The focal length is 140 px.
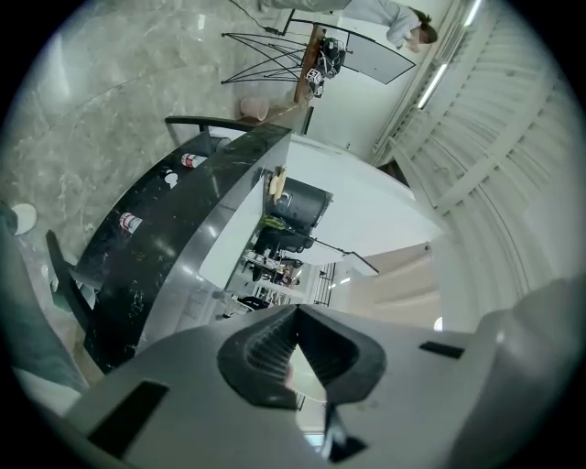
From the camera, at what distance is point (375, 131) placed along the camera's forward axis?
320.5 centimetres

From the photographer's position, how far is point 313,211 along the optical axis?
5.725 feet

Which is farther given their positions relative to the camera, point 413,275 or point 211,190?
point 413,275

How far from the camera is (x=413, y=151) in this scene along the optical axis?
2201 millimetres

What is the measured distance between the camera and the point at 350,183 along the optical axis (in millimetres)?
1178

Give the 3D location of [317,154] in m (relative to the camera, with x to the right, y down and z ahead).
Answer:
(0.212, -0.773, 1.188)

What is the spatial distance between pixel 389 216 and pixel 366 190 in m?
0.443

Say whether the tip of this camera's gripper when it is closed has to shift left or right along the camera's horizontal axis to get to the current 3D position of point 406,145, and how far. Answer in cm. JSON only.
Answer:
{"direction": "right", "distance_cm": 270.1}

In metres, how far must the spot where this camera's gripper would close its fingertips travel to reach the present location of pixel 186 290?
0.311

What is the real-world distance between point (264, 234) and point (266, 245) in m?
0.163

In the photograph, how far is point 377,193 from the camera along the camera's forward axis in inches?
45.47

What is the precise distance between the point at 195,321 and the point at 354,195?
146.5 centimetres

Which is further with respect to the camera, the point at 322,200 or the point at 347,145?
the point at 347,145

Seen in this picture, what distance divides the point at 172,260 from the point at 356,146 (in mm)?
5270

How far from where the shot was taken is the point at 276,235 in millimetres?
1956

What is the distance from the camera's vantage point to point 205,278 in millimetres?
347

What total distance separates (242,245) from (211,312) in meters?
0.321

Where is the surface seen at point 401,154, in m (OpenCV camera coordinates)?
(2.405, -1.842, 2.388)

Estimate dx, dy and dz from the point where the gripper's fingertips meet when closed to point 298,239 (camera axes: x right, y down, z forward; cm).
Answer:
(4.3, 0.6, 207.5)

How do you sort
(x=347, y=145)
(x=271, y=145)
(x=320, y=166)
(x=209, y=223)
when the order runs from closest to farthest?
(x=209, y=223), (x=271, y=145), (x=320, y=166), (x=347, y=145)

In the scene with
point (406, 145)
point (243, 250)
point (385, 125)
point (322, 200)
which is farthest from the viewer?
point (385, 125)

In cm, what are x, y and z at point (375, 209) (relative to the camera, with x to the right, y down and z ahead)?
(85.0, -27.9, 131.5)

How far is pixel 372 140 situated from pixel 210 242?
5116mm

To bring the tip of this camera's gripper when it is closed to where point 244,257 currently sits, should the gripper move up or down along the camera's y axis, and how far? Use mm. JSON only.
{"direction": "down", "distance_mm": 66}

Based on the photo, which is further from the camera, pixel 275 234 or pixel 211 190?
pixel 275 234

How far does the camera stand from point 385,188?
1164 millimetres

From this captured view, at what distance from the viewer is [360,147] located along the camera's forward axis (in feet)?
12.765
